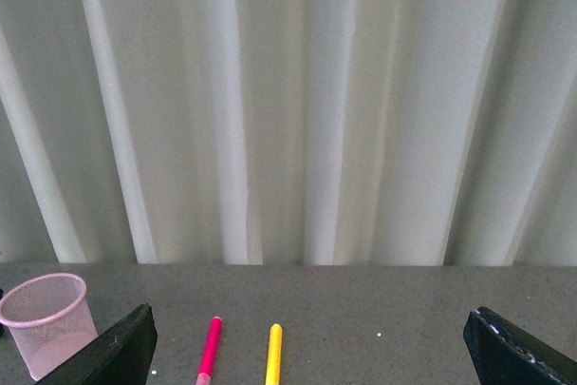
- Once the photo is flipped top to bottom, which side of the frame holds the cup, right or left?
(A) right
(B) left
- B
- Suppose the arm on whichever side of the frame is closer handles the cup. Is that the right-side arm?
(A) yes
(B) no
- B
